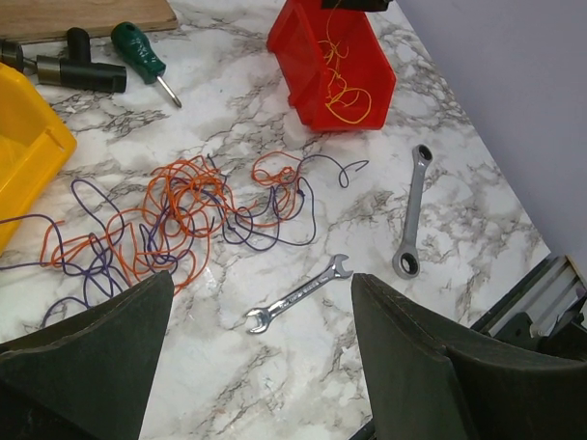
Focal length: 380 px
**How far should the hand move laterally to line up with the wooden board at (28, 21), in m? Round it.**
0.23 meters to the left

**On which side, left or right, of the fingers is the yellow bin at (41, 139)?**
Left

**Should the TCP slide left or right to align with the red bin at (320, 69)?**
Right

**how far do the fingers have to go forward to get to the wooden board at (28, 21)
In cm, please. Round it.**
Approximately 30 centimeters

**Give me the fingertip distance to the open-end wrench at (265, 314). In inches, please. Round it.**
Approximately 9 inches

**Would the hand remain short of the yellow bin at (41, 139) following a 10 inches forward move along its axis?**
No

